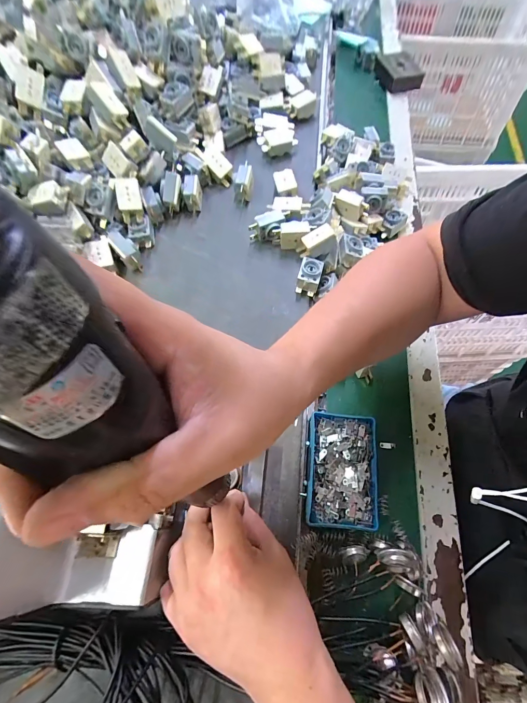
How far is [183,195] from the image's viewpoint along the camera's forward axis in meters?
0.463

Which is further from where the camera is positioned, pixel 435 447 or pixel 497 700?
pixel 497 700

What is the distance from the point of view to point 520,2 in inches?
58.03

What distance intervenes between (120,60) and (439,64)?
1303mm

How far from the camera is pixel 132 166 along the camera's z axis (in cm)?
45.1

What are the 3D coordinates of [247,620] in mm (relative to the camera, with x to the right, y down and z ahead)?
(-9, 165, 175)

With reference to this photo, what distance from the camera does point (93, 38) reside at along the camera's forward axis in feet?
1.562

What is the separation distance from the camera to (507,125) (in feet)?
4.537

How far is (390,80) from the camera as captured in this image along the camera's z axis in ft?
2.125

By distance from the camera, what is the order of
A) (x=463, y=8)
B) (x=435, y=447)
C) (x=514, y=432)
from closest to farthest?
1. (x=514, y=432)
2. (x=435, y=447)
3. (x=463, y=8)

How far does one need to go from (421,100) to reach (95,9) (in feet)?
3.966

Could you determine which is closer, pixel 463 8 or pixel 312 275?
pixel 312 275

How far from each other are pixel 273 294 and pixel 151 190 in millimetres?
215

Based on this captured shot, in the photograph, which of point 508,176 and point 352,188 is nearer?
point 352,188

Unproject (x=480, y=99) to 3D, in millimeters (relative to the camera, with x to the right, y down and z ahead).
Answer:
(811, -905, 1235)

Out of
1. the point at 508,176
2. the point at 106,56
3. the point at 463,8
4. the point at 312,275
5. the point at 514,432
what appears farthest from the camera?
the point at 463,8

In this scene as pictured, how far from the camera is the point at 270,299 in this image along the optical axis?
40.3 centimetres

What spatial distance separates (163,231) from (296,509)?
1.284ft

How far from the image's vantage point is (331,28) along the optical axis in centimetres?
68.1

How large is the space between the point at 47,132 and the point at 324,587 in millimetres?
619

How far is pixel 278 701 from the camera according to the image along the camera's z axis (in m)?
0.162

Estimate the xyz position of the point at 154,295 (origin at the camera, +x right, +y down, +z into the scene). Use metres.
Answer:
(-0.131, -0.062, 0.427)

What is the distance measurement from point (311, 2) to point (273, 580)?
0.998 metres
